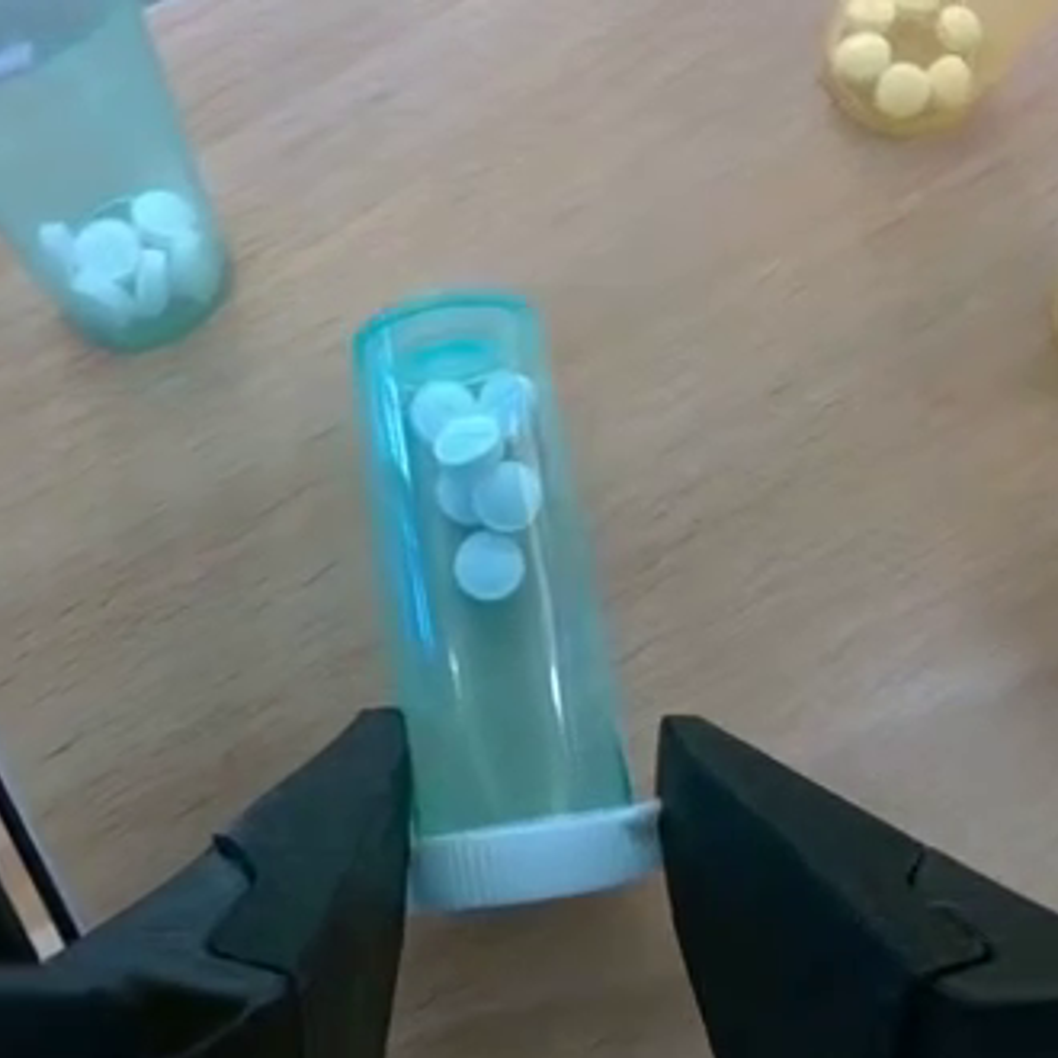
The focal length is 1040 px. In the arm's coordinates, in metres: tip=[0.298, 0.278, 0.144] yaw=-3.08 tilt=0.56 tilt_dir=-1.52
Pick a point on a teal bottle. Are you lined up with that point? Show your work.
Teal bottle: pixel (498, 610)
Spot straight below the gripper: (551, 766)
Gap right in the picture ≈ -0.005 m
Gap up in the picture ≈ 0.016 m
Picture right, in the arm's axes = (cos(yaw), sin(yaw)) = (cos(-3.08), sin(-3.08)) = (-0.998, -0.062)
Picture up, in the arm's axes = (-sin(yaw), cos(yaw)) = (0.062, -0.998)
Move = gap right × picture right + gap up × picture up = -0.005 × (-0.998, -0.062) + 0.016 × (0.062, -0.998) = (0.006, -0.016) m
Target = tip + move = (0.298, 0.278) + (0.006, -0.016) = (0.304, 0.262) m
Distance to move = √(0.006² + (-0.016)²) = 0.017 m
Lined up (within 0.02 m)? 0.017 < 0.02, so yes
